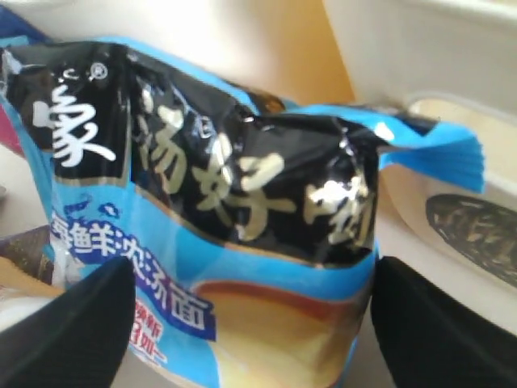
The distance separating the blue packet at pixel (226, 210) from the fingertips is 34 millimeters.
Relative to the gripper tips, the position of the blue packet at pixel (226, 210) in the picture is higher.
